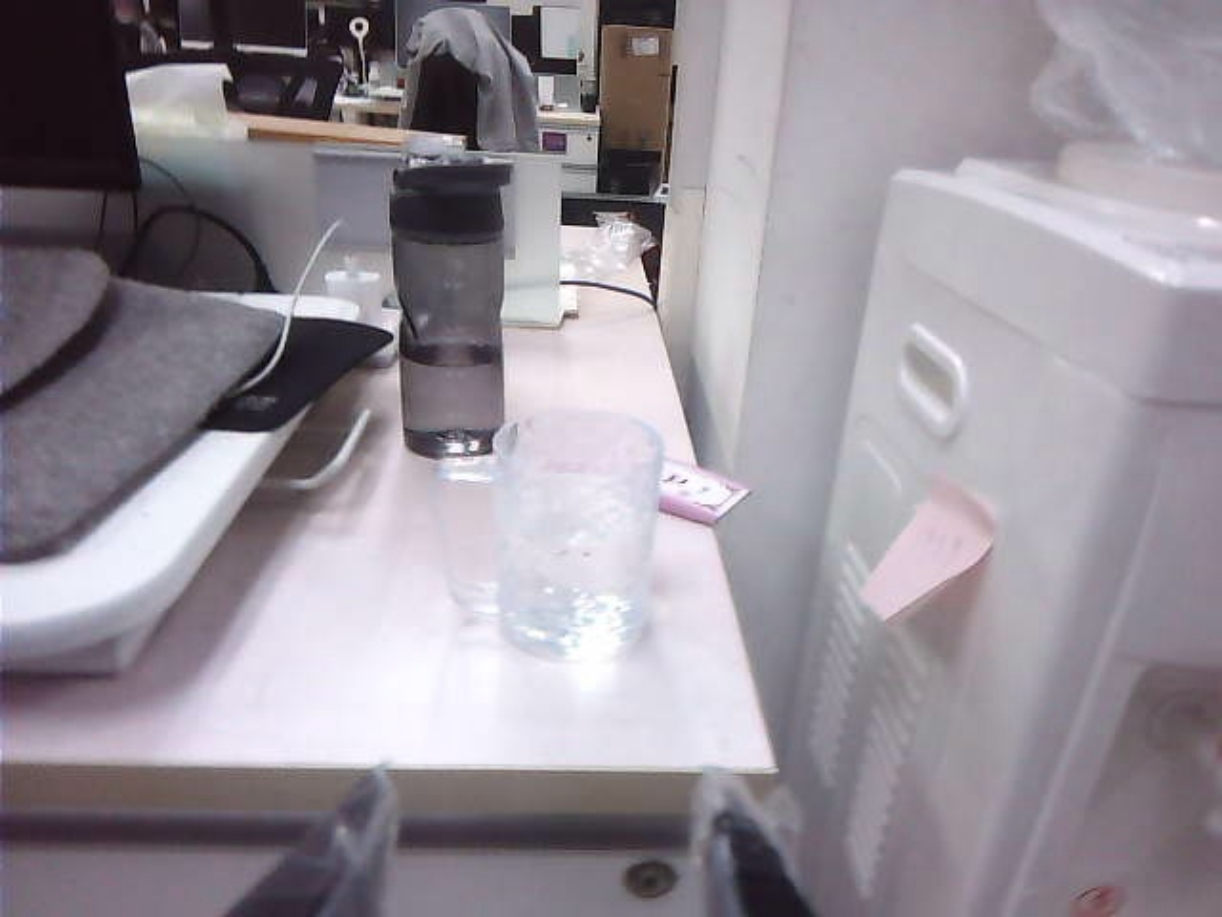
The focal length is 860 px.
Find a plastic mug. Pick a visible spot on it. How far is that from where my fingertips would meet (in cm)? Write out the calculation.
Where the fingertips would meet: at (542, 808), depth ≈ 9.5 cm
Plastic mug: at (575, 591), depth ≈ 37.2 cm
Ahead = object depth - fingertip depth = 37.2 - 9.5 = 27.7 cm
Right of the fingertips ≈ -1.3 cm
Down from the fingertips ≈ 1.8 cm
Straight-line distance = sqrt(ahead^2 + right^2 + down^2) = sqrt(27.7^2 + (-1.3)^2 + 1.8^2) = 27.8 cm
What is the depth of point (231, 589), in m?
0.438
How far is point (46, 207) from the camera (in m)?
0.753
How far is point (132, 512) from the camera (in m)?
0.387
